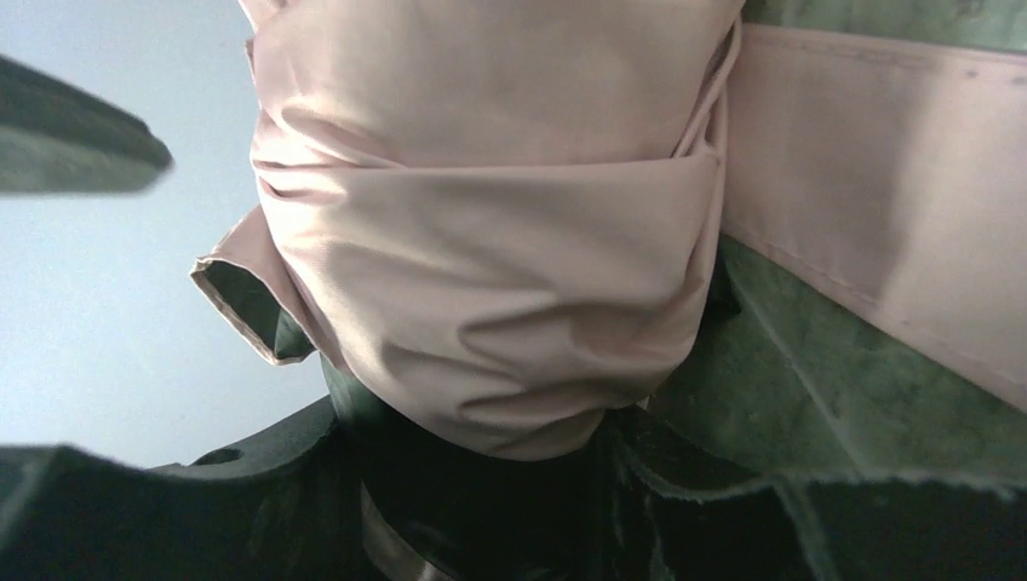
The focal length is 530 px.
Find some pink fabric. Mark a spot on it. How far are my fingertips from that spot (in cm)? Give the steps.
Where the fingertips would meet: pixel (490, 355), depth ~ 14.9 cm
Pink fabric: pixel (476, 239), depth ~ 6.8 cm
Forward = object depth - fingertip depth = 6.8 - 14.9 = -8.1 cm
Right of the fingertips ~ 0.1 cm
Down from the fingertips ~ -2.5 cm
Distance = sqrt(forward**2 + right**2 + down**2) = sqrt((-8.1)**2 + 0.1**2 + (-2.5)**2) = 8.5 cm
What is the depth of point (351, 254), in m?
0.071
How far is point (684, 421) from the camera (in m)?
0.109
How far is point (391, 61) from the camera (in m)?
0.062
